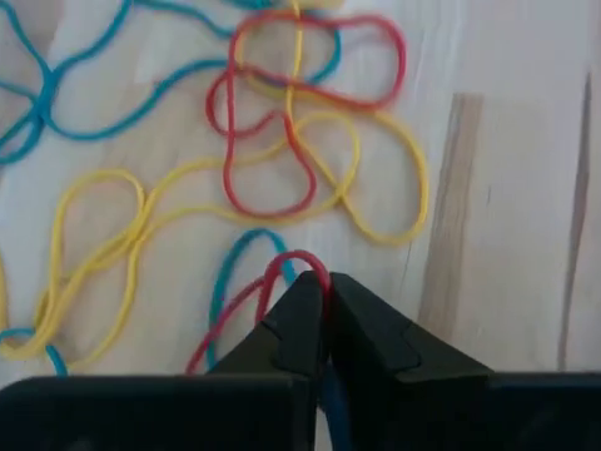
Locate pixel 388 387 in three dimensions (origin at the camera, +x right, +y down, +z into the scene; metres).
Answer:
(0.014, 0.026, 0.065)

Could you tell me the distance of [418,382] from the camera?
57 millimetres

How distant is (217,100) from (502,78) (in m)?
0.11

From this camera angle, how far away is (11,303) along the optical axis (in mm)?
158

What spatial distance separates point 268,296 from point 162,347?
0.04 m

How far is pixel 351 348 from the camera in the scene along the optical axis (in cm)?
8.4

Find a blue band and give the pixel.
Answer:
(251, 244)

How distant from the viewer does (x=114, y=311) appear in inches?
5.96

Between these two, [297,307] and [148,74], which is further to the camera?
[148,74]

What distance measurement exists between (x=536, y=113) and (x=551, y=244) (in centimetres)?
4.7

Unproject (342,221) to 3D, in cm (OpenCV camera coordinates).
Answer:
(1.5, -0.2, 14.6)

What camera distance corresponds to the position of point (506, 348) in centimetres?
13.0

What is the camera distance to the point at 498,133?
0.476 feet

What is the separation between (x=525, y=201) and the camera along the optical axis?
0.14 m

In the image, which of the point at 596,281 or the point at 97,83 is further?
the point at 97,83

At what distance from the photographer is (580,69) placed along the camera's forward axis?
0.477 ft

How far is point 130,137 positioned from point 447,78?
0.416 ft

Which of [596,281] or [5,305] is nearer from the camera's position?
[596,281]
